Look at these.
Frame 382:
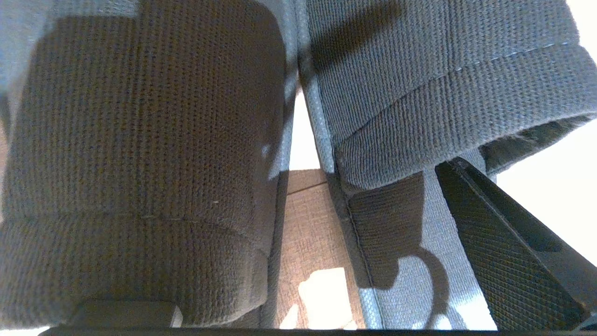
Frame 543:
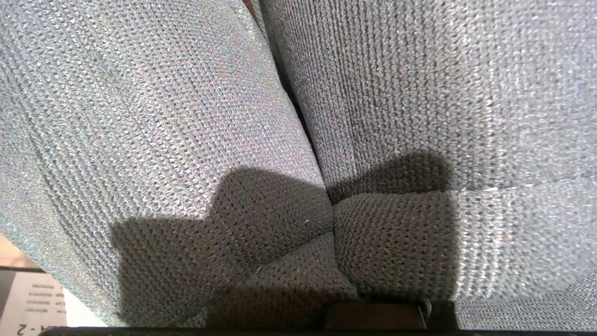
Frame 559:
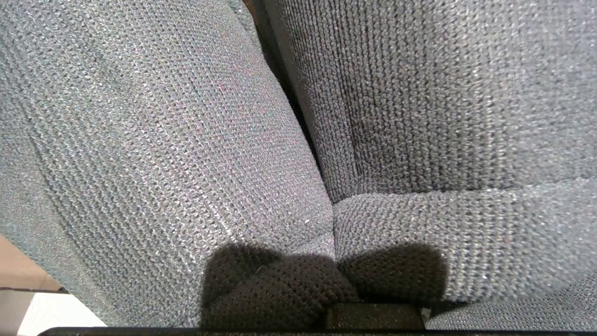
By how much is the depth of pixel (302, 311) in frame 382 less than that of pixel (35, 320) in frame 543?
23.4 centimeters

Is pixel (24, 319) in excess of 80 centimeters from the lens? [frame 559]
No

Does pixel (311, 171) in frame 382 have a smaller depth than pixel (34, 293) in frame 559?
Yes

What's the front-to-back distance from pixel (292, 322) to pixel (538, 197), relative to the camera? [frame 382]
~3.9 centimeters

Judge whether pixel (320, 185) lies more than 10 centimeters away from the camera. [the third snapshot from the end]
Yes

